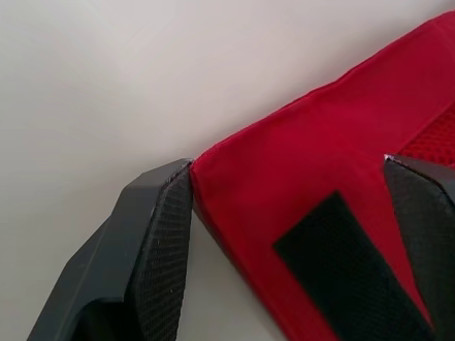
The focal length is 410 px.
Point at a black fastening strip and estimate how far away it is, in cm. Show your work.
Position in the image: (354, 298)
Opposite edges: (331, 327), (398, 281)
Size in pixels = √((398 - 331)² + (327 - 281)²) = 81 px
Physical size ≈ 2.0 cm
Depth = focal length × physical size / size in pixels = 410 × 2.0 / 81 = 10.1 cm
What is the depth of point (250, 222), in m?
0.103
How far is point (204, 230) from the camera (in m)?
0.102
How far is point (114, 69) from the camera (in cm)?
10.7
